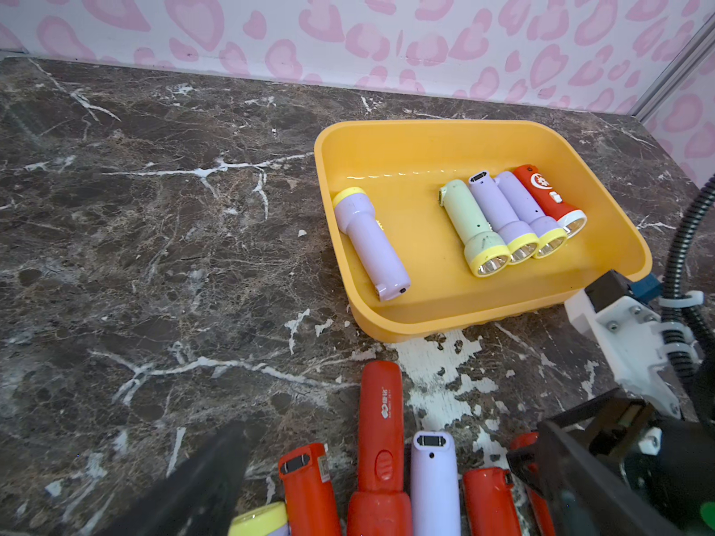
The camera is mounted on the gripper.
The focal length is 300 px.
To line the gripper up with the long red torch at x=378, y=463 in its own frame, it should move 0.008 meters to the left and 0.127 meters down.
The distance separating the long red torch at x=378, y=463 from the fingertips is 0.145 meters.
